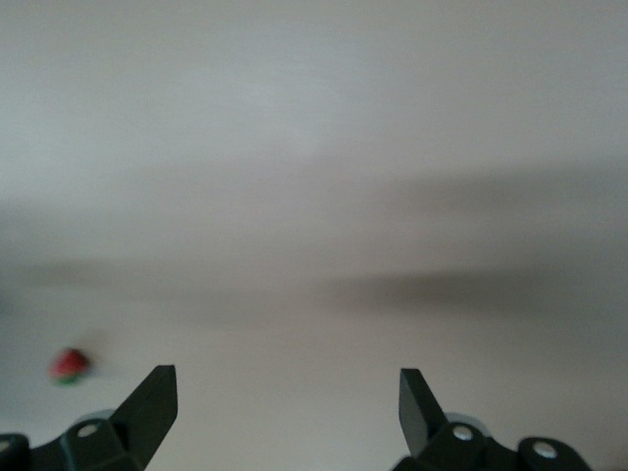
Input: So is the strawberry left of the fingers, or right of them?
Output: Left
Input: How much approach distance remains between the fingertips and the strawberry?
Output: About 23.5 centimeters
